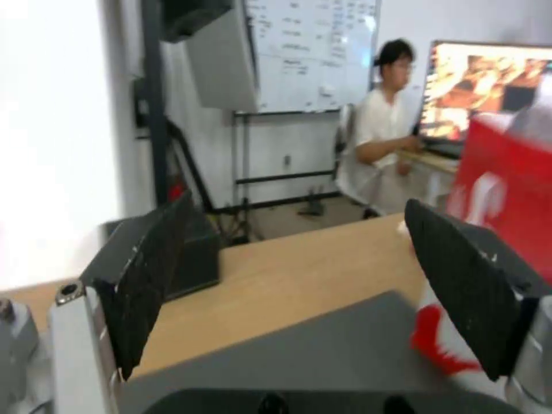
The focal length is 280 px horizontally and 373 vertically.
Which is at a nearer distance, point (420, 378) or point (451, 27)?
point (420, 378)

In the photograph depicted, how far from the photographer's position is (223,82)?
164.2cm

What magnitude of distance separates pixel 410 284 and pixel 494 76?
1.267 meters

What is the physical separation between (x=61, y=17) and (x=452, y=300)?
2.107 ft

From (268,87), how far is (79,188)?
2.444 metres

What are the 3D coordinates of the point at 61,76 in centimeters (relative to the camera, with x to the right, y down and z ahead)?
(-38.3, -17.9, 50.2)

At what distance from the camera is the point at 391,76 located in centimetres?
206.2

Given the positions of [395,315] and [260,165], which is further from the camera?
[260,165]

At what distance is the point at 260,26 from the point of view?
103.37 inches

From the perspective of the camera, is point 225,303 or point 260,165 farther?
point 260,165

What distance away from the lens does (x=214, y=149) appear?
2.853 m

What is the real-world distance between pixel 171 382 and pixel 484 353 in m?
0.410

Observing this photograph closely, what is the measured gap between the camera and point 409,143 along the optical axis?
1.793 meters

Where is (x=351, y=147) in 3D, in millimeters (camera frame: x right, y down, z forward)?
(610, -361, 2192)

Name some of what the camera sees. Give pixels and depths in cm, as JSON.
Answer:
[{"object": "black rectangular box", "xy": [196, 253], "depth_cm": 53.6}, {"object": "bag", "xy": [506, 173], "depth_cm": 26.4}]

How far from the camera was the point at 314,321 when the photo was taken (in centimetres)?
51.0

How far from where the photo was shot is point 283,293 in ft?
1.884

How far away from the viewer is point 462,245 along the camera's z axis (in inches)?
3.64
